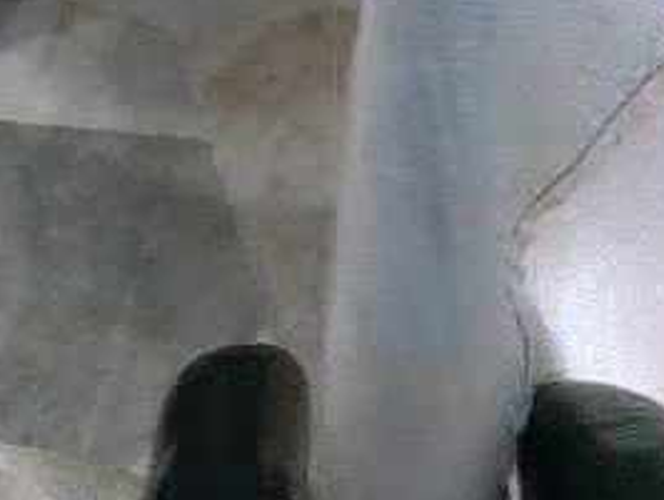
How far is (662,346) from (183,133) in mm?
806

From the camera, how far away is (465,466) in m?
0.079

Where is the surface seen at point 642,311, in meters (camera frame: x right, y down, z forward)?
(0.036, 0.007, 0.117)

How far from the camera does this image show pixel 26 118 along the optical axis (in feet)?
3.173

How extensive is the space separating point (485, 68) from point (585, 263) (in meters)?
0.034

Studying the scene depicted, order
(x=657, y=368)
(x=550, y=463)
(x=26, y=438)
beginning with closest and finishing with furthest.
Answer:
(x=550, y=463) < (x=657, y=368) < (x=26, y=438)

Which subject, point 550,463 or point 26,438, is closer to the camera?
point 550,463

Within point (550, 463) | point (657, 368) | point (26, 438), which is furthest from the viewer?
point (26, 438)

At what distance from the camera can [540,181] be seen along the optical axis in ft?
0.308

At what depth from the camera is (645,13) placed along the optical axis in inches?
3.84

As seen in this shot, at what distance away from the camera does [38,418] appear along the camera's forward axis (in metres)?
0.849

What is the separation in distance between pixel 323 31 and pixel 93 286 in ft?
0.974

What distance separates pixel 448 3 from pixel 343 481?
0.038 m

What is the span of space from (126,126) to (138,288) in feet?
0.523

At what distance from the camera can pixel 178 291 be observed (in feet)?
2.777

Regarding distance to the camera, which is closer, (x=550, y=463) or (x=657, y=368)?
(x=550, y=463)

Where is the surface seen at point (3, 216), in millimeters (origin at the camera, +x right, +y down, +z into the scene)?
(-302, -29, 936)

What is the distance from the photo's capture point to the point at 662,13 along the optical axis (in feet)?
0.328

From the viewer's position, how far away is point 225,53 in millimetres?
918

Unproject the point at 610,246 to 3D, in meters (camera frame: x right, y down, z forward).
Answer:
(0.030, 0.000, 0.110)

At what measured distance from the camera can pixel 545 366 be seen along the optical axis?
4.18 inches

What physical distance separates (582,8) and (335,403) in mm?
41
